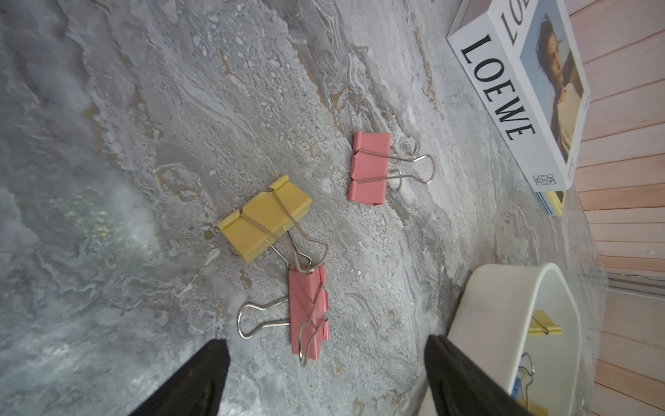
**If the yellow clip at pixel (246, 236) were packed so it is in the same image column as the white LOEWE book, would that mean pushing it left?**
no

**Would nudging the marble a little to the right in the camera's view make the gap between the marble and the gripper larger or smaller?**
smaller

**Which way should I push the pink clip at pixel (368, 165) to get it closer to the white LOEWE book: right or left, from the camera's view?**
right

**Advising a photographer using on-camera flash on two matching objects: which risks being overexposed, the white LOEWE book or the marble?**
the marble

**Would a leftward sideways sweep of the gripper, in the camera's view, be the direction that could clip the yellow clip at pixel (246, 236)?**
yes

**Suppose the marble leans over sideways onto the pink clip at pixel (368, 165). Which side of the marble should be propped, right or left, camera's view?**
right

